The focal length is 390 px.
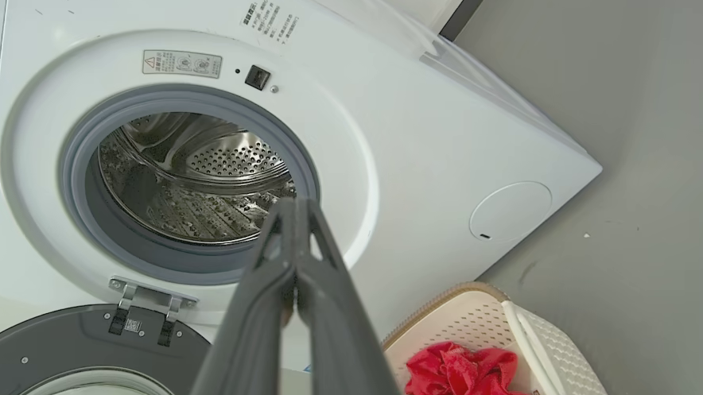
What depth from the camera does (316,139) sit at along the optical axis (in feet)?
1.565

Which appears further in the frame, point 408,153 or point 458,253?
point 458,253

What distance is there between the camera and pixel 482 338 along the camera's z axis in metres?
0.605

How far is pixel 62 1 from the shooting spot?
320mm

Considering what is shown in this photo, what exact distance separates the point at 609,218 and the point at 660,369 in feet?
0.625

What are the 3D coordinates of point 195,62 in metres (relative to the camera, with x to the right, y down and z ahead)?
(-0.166, -0.144, 0.393)

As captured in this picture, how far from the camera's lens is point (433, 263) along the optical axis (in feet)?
2.067

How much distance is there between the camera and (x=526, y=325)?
0.452m

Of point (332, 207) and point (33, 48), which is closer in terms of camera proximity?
point (33, 48)

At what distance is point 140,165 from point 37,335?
0.463m

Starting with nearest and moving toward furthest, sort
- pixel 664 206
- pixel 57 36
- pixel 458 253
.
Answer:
pixel 57 36 < pixel 664 206 < pixel 458 253

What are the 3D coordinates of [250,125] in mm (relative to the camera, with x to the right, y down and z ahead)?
(-119, -85, 448)

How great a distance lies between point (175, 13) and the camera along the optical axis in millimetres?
343

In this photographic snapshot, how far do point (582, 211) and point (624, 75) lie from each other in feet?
0.686

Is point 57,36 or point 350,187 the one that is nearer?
point 57,36

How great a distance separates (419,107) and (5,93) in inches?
17.86

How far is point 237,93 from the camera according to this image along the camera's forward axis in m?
0.425

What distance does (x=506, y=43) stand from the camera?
0.867 metres

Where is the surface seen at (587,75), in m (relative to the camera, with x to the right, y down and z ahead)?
(0.371, -0.194, 0.676)

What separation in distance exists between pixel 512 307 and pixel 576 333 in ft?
0.527

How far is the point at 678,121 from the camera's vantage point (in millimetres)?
542

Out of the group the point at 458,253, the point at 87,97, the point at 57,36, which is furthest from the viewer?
the point at 458,253

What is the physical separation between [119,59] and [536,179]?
528 mm
